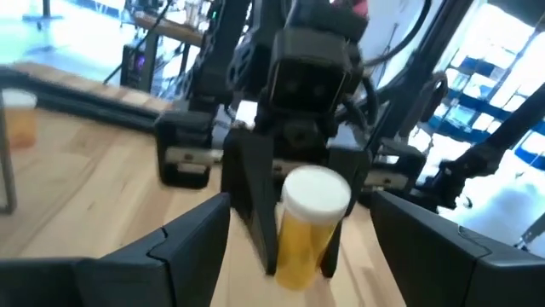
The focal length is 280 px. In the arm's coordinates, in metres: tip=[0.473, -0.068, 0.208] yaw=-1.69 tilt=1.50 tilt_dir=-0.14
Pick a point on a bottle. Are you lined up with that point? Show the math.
Bottle: pixel (308, 223)
Going straight down, the gripper lands at: (300, 204)
Error right in the image ≈ 0.003 m
Error up in the image ≈ -0.010 m
Image right, in the arm's axes = (cos(yaw), sin(yaw)) = (cos(-1.69), sin(-1.69)) = (-0.119, -0.993)
Image up, in the arm's axes = (-sin(yaw), cos(yaw)) = (0.993, -0.119)
Move = error right × image right + error up × image up = 0.003 × (-0.119, -0.993) + (-0.010) × (0.993, -0.119) = (-0.010, -0.002) m
New position = tip + move = (0.473, -0.068) + (-0.010, -0.002) = (0.463, -0.070) m
Distance to move = √((-0.010)² + (-0.002)²) = 0.010 m
Lined up (within 0.02 m)? 0.010 < 0.02, so yes
